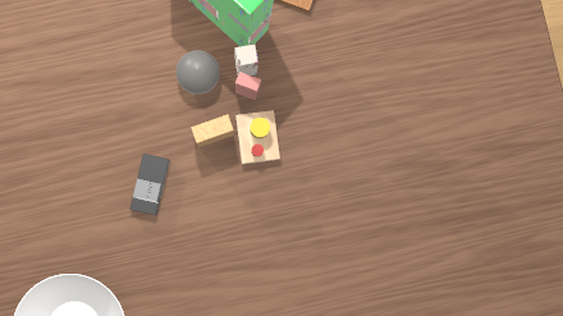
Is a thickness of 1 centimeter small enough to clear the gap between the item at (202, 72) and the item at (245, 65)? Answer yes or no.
Yes
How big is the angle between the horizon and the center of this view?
85 deg
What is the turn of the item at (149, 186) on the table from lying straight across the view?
77 deg
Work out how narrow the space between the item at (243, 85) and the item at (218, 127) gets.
4 centimeters
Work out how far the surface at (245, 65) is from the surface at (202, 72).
6 centimeters
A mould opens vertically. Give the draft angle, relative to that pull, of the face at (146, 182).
90 deg
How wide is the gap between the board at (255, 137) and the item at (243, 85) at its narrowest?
2 centimeters
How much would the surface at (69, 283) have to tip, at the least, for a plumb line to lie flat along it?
45 deg
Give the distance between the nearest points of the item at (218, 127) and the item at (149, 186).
4 centimeters
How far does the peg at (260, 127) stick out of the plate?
3 centimeters
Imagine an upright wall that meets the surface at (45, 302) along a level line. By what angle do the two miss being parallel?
49 deg
